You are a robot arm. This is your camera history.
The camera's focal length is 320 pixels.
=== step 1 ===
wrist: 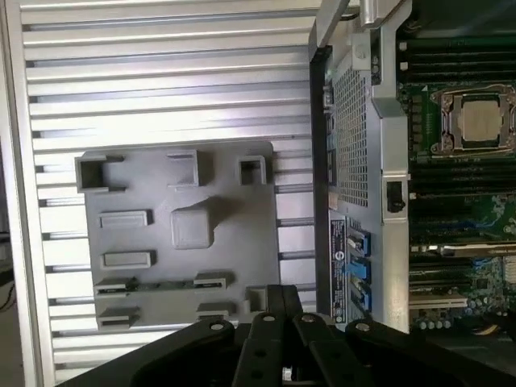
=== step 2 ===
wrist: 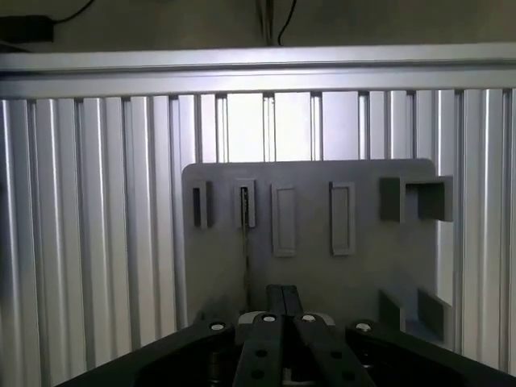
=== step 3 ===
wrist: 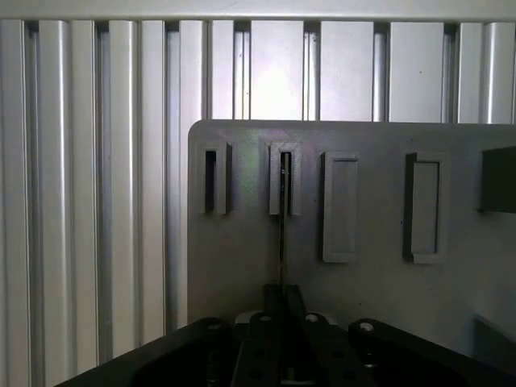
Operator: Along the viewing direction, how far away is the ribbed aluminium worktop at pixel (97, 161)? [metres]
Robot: Approx. 0.184 m
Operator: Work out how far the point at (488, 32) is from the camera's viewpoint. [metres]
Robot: Approx. 0.179 m
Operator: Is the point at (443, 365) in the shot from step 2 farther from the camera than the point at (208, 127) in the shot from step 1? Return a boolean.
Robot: False
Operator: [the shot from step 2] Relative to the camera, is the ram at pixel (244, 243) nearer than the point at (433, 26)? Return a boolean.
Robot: True
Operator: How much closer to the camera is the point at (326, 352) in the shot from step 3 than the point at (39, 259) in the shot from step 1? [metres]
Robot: 0.289 m
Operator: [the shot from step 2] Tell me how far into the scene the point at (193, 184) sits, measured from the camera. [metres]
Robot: Approx. 0.238 m
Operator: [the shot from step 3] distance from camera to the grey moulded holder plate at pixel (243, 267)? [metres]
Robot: Approx. 0.175 m
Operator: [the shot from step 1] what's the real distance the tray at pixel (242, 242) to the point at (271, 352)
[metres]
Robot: Approx. 0.282 m
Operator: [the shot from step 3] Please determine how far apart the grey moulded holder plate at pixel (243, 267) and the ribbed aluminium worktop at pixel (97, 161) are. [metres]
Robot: Approx. 0.104 m
